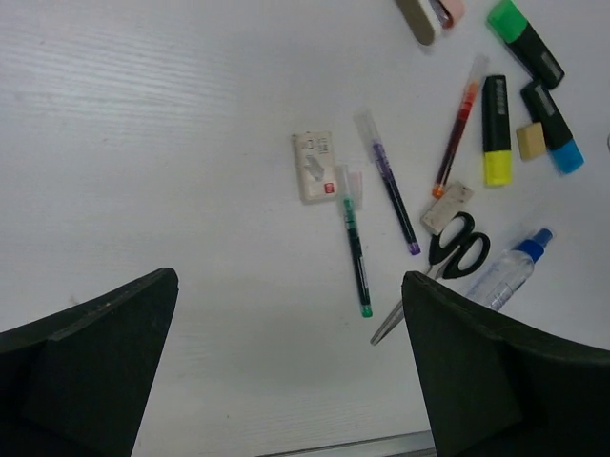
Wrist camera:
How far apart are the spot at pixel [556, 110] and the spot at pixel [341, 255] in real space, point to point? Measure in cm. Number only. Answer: 26.7
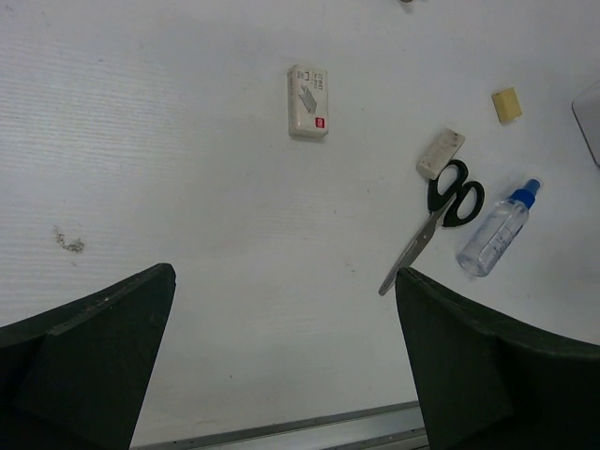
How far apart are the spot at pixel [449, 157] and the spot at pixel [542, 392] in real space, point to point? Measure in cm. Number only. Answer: 31.7
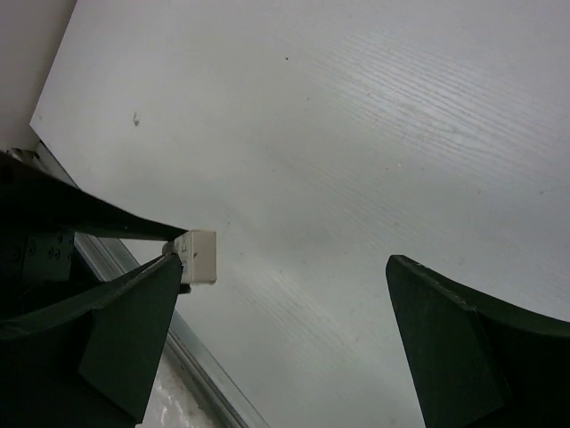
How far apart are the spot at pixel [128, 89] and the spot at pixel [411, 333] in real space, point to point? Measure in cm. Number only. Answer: 48.8
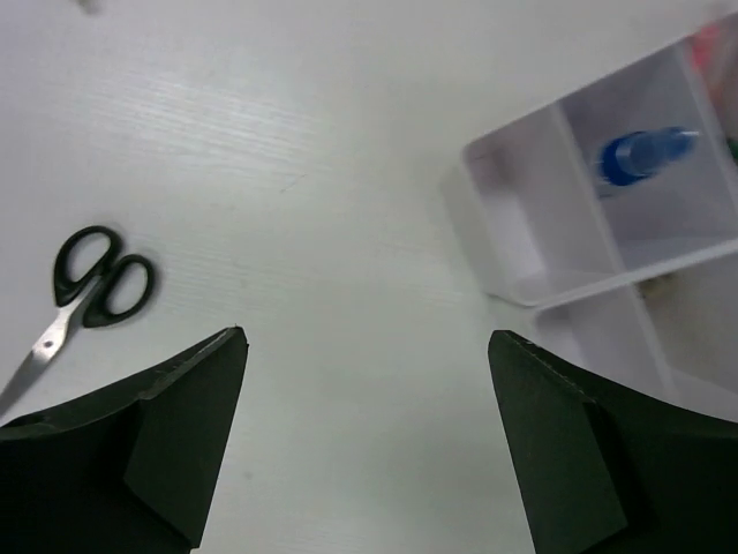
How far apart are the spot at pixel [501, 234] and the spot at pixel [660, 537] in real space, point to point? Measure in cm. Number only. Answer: 25.5
